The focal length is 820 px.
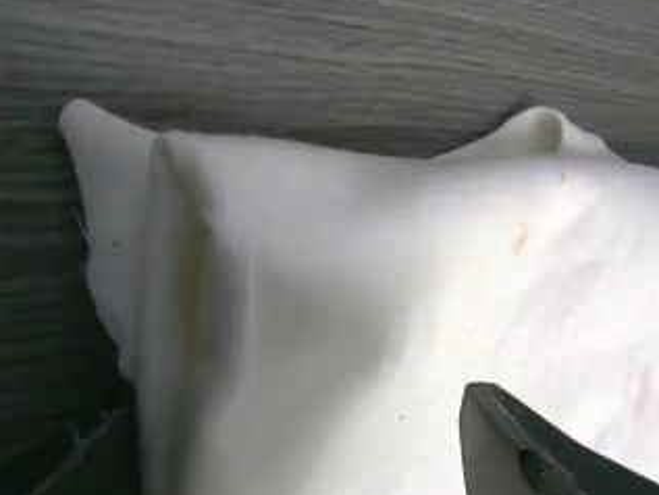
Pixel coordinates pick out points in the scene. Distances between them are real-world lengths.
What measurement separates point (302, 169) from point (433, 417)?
69mm

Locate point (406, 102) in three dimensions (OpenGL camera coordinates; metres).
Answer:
(0.017, 0.032, -0.184)

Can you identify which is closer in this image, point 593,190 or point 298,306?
point 298,306

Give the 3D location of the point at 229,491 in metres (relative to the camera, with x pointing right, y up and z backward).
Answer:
(-0.016, -0.040, -0.131)

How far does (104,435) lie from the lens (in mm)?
114

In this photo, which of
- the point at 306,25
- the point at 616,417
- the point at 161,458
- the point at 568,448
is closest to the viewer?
the point at 568,448

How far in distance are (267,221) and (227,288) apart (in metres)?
0.01

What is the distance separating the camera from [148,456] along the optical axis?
0.424 feet

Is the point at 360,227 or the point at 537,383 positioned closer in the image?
the point at 360,227

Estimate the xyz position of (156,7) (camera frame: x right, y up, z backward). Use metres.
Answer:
(-0.028, 0.039, -0.135)

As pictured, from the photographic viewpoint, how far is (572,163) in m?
0.19

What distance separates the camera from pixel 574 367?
0.21 metres

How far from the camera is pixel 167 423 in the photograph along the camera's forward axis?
0.13 meters

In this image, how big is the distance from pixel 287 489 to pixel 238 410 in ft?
0.07

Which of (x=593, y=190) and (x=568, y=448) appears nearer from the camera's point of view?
(x=568, y=448)

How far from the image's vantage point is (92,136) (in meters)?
0.12

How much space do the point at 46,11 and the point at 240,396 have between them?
0.07 metres

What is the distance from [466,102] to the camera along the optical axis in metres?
0.20

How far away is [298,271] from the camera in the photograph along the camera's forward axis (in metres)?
0.13

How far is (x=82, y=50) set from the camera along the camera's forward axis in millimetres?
128

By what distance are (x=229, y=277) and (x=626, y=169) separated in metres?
0.13

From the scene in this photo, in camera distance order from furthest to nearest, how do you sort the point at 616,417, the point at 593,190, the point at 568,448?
the point at 616,417 → the point at 593,190 → the point at 568,448

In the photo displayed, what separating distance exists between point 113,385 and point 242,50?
6.5 cm
